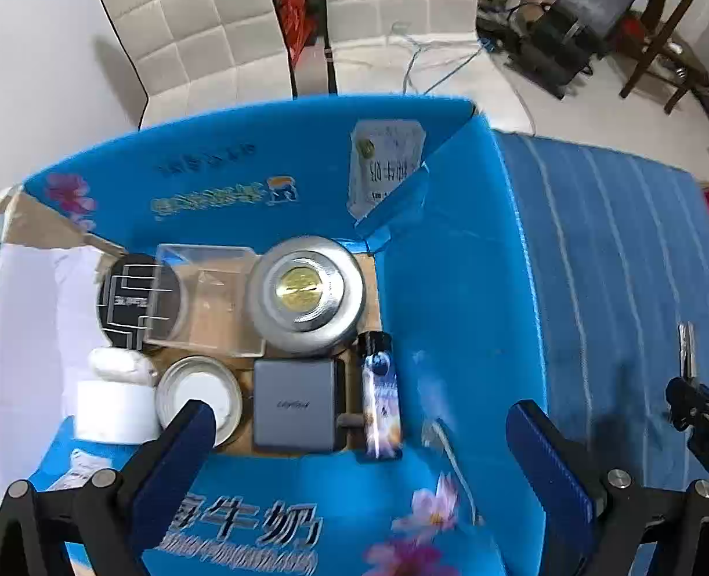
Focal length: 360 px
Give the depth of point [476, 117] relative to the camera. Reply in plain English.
Its depth is about 16 centimetres.
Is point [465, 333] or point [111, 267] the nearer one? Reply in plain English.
Point [465, 333] is nearer the lens.
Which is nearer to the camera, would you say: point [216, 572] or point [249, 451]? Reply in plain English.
It's point [216, 572].
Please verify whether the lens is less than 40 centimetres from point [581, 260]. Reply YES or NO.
YES
